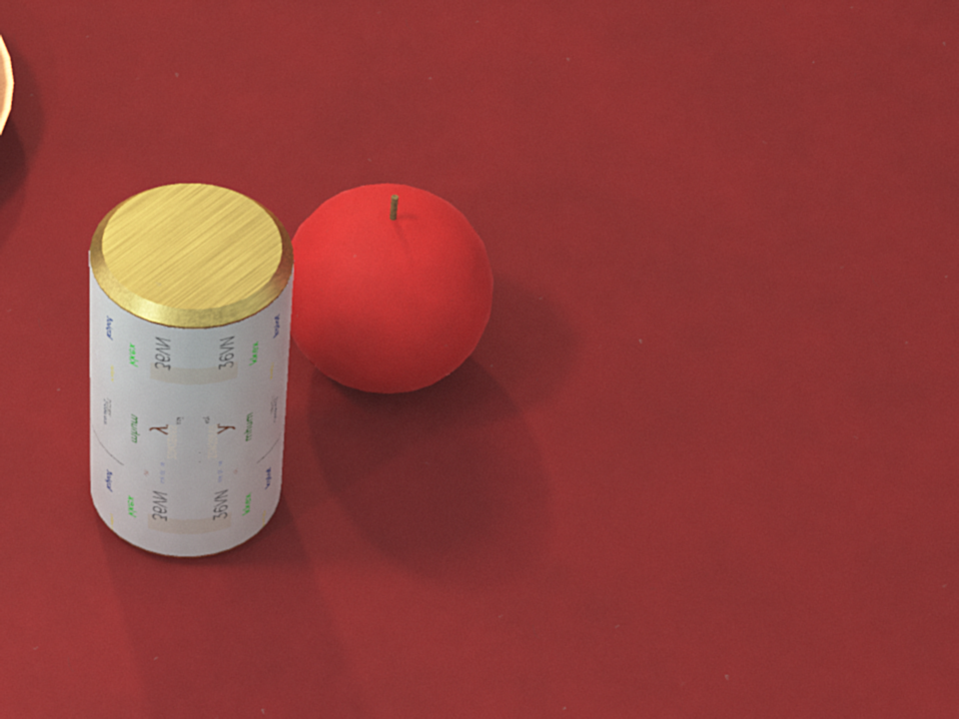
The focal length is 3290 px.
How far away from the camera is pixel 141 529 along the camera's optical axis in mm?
1120

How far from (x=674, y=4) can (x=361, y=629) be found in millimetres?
359

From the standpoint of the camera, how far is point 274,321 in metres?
1.064

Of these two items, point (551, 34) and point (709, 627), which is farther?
point (551, 34)

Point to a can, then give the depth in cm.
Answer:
[188,367], 105.8 cm

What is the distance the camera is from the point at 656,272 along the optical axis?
124.8cm

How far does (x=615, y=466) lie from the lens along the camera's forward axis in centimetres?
117.8

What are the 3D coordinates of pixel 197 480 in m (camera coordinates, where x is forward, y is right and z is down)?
(1.098, -0.094, 0.041)

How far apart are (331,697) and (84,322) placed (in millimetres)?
192

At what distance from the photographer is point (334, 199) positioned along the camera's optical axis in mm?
1172

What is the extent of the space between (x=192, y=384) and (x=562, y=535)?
160 mm

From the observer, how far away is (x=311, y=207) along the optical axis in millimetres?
1257

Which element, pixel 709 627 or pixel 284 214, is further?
pixel 284 214

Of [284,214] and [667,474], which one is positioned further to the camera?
[284,214]

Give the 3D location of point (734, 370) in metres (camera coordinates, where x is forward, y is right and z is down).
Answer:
(1.215, 0.094, 0.004)

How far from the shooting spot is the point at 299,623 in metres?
1.116

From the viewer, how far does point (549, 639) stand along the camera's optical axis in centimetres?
112.1

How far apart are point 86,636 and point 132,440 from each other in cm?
7.0
